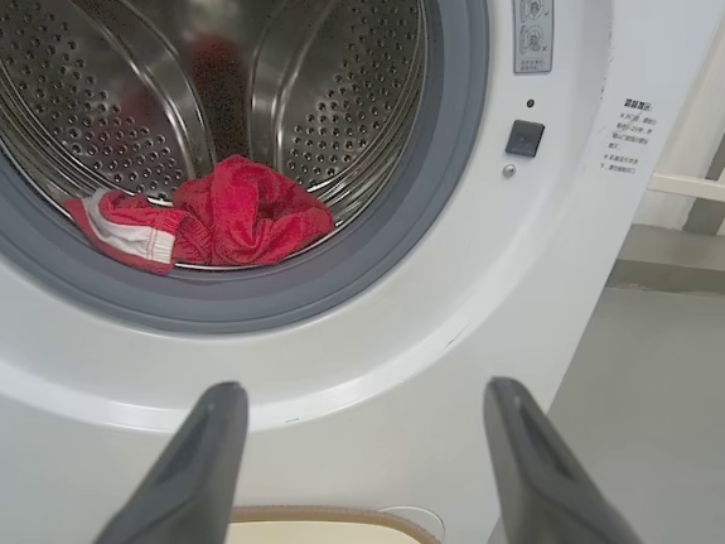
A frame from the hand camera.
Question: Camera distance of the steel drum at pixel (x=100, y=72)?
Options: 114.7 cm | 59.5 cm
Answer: 59.5 cm

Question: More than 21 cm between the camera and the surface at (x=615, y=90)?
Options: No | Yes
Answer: Yes

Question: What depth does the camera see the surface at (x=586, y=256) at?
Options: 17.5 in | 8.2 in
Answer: 17.5 in

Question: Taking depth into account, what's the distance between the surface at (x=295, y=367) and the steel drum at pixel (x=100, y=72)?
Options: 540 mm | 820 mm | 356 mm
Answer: 356 mm

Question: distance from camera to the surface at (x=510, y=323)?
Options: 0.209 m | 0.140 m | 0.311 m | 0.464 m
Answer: 0.464 m

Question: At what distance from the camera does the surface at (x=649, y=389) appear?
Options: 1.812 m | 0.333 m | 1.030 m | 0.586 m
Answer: 1.030 m

